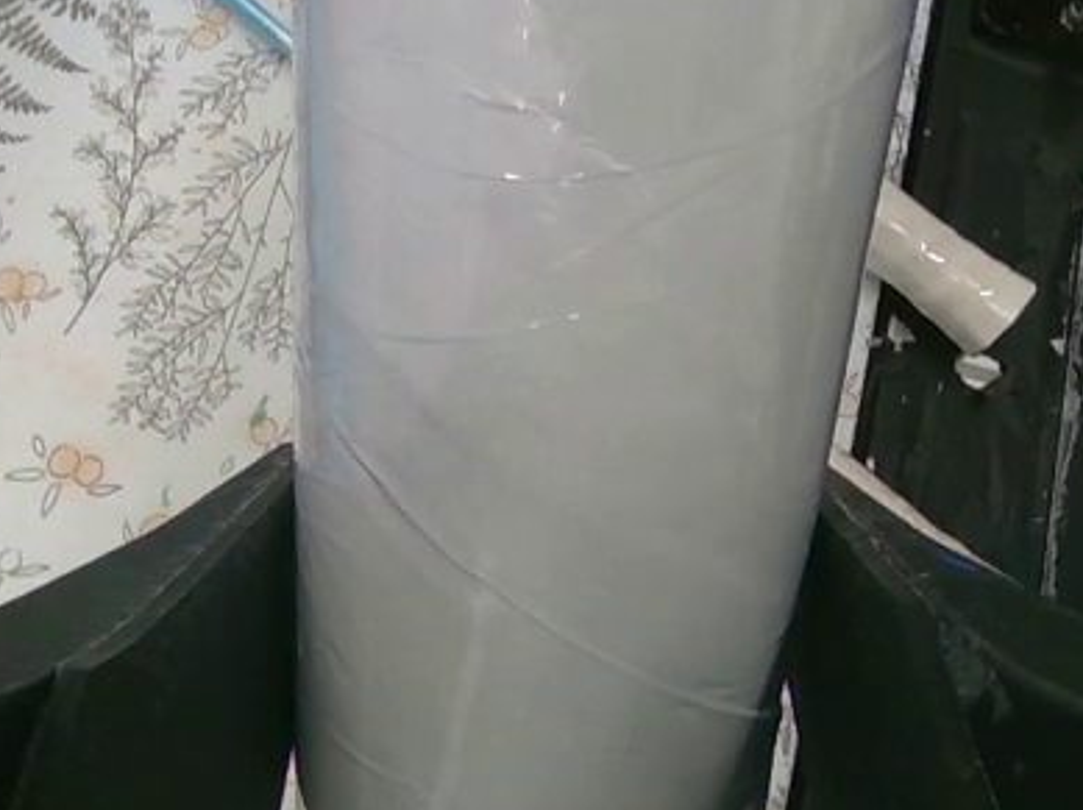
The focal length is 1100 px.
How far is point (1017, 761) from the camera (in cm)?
7.0
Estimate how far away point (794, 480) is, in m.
0.11
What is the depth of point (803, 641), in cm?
12.9
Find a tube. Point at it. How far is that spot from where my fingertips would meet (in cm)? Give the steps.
Where the fingertips would meet: pixel (547, 471), depth ≈ 14.9 cm
Tube: pixel (580, 218), depth ≈ 9.0 cm
Ahead = object depth − fingertip depth = 9.0 − 14.9 = -5.9 cm
Right of the fingertips ≈ 0.3 cm
Down from the fingertips ≈ -2.8 cm
Distance = √(ahead² + right² + down²) = √((-5.9)² + 0.3² + (-2.8)²) = 6.5 cm
